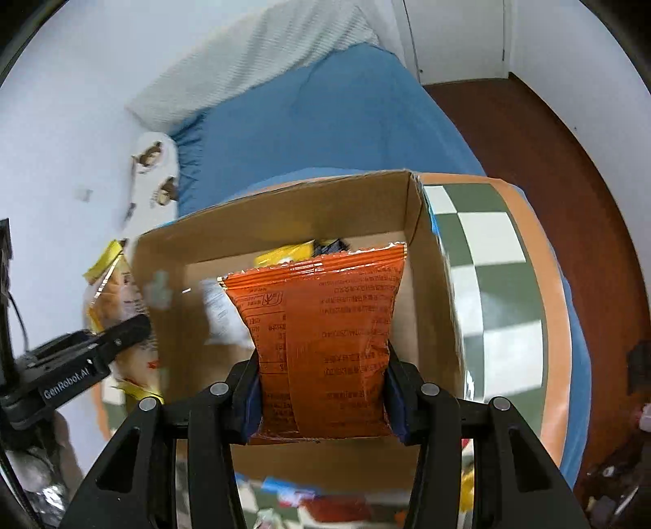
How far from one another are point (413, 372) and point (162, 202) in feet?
3.870

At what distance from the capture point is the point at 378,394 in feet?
0.282

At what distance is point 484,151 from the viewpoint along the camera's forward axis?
0.999 m

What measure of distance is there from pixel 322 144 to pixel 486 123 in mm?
1068

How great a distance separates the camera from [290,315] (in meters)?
0.095

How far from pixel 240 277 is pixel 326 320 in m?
0.043

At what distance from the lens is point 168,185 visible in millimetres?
956

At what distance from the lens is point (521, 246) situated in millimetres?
245

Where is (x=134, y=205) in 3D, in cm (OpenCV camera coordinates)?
(-90.6, -33.1, 93.5)

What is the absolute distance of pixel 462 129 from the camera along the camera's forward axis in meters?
1.066

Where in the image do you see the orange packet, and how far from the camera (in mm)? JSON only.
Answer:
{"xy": [321, 333], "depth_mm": 91}

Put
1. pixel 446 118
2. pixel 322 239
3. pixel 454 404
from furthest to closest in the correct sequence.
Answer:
pixel 446 118
pixel 322 239
pixel 454 404

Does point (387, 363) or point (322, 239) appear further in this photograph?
point (322, 239)

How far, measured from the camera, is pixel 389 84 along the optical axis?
73.8 cm

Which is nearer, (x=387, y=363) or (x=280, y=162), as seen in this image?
(x=387, y=363)

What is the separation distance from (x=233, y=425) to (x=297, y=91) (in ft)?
3.902

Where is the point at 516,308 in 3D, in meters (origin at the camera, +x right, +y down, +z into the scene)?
(0.218, 0.039, 0.222)

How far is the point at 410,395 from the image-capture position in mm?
74

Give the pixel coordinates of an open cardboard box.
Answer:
(427, 285)
